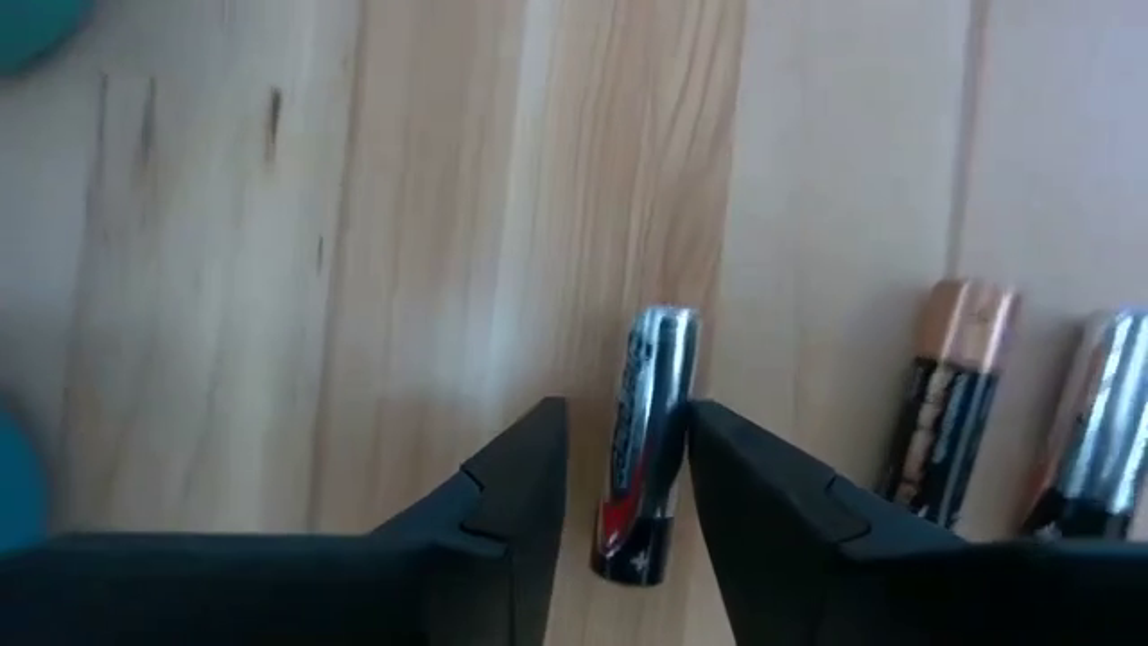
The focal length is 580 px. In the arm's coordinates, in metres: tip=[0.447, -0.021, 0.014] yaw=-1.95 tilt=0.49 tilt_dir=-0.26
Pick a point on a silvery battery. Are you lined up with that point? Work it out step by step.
Silvery battery: at (641, 436)
Going straight down, the gripper lands at: (632, 430)
Error right in the picture ≈ 0.002 m
Error up in the picture ≈ -0.001 m
Picture right, in the arm's axes = (cos(yaw), sin(yaw)) = (cos(-1.95), sin(-1.95)) = (-0.370, -0.929)
Picture up, in the arm's axes = (-sin(yaw), cos(yaw)) = (0.929, -0.370)
Move = error right · picture right + error up · picture up = 0.002 · (-0.370, -0.929) + (-0.001) · (0.929, -0.370) = (-0.002, -0.001) m
Goal = tip + move = (0.447, -0.021) + (-0.002, -0.001) = (0.445, -0.022) m
Length of the move = √((-0.002)² + (-0.001)²) = 0.002 m
Lined up (within 0.02 m)? 0.002 < 0.02, so yes
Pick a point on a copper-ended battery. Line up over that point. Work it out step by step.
Copper-ended battery: at (949, 417)
Going straight down, the gripper lands at: (632, 430)
Error right in the picture ≈ 0.055 m
Error up in the picture ≈ 0.002 m
Picture right, in the arm's axes = (cos(yaw), sin(yaw)) = (cos(-1.95), sin(-1.95)) = (-0.370, -0.929)
Picture up, in the arm's axes = (-sin(yaw), cos(yaw)) = (0.929, -0.370)
Move = error right · picture right + error up · picture up = 0.055 · (-0.370, -0.929) + 0.002 · (0.929, -0.370) = (-0.018, -0.052) m
Goal = tip + move = (0.447, -0.021) + (-0.018, -0.052) = (0.429, -0.073) m
Length of the move = √((-0.018)² + (-0.052)²) = 0.055 m
Lined up already (within 0.02 m)? 0.055 ≥ 0.02, so no
